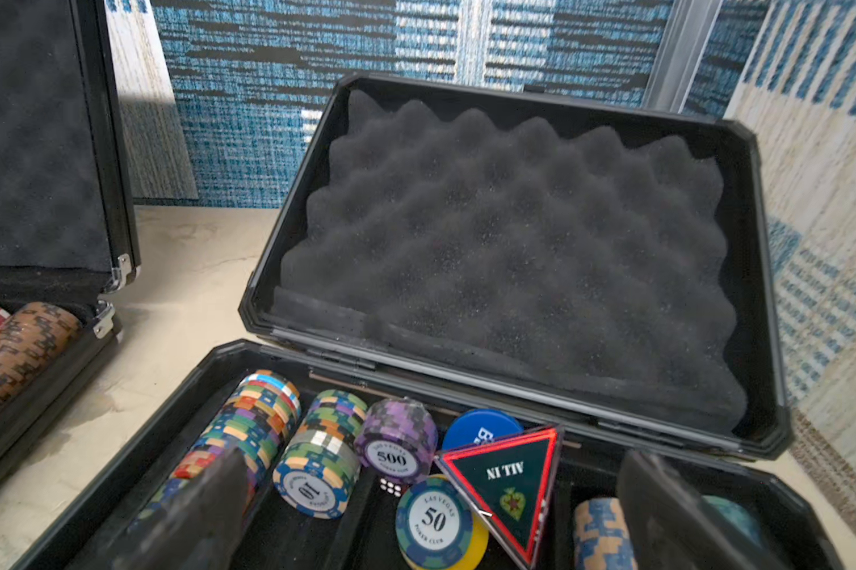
Q: Can you confirm the thick case at pixel 16,221 lies to the right of the end effector? Write 1 for yes and 0 for no.
A: 0
Q: Along the gripper's axis, how far is the thick case at pixel 16,221 ahead of the jaws?
A: 20 centimetres.
Q: The silver latch at pixel 103,320 sits on which side of the fingers, left or right?
A: Left.
Q: Quick check: fingertips to the silver latch at pixel 103,320, along the approach axis, how far?
A: 16 centimetres.
